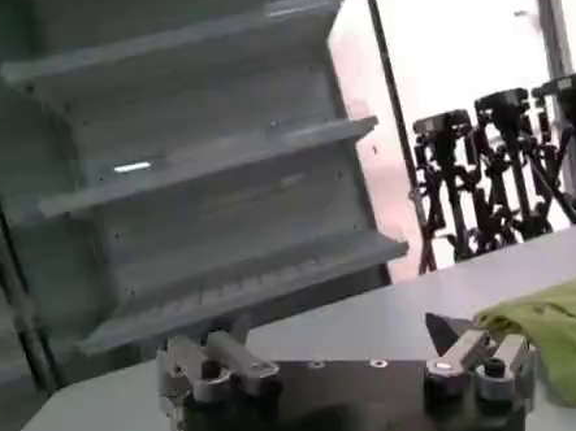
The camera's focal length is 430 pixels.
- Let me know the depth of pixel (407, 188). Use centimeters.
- Approximately 160.3 cm.
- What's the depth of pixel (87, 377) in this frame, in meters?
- Approximately 1.114 m.
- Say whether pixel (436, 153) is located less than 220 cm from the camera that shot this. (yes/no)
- Yes.
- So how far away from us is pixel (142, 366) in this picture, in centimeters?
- Approximately 65.0 cm.
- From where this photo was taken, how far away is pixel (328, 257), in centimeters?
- Approximately 125.5 cm.
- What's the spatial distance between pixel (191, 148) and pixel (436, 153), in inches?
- Approximately 31.8 in.
